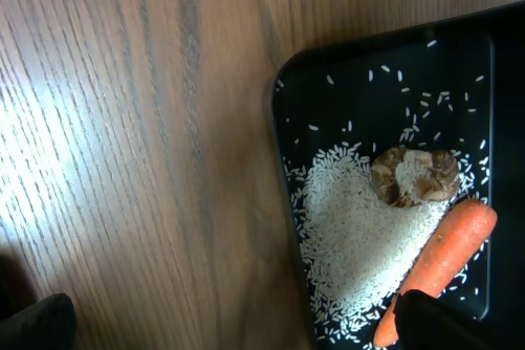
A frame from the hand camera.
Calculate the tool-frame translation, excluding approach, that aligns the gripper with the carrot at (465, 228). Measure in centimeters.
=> right by 16.3 cm / down by 5.8 cm
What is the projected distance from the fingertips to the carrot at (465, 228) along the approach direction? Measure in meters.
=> 0.132 m
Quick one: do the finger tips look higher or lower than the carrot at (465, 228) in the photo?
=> lower
